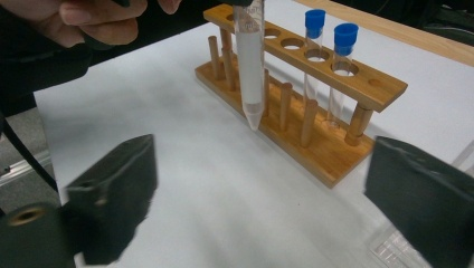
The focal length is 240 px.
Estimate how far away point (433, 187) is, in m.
0.062
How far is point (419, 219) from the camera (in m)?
0.067
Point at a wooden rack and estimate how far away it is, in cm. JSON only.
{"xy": [313, 142], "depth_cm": 24.4}
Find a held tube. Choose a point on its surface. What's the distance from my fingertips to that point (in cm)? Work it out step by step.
Where the fingertips would meet: at (255, 147), depth: about 11.2 cm
Held tube: at (249, 66), depth: about 14.5 cm
Ahead = object depth - fingertip depth = 14.5 - 11.2 = 3.3 cm
Right of the fingertips: about -0.1 cm
Down from the fingertips: about -4.7 cm
Straight-line distance = sqrt(ahead^2 + right^2 + down^2) = sqrt(3.3^2 + (-0.1)^2 + (-4.7)^2) = 5.7 cm
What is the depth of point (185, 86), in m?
0.347
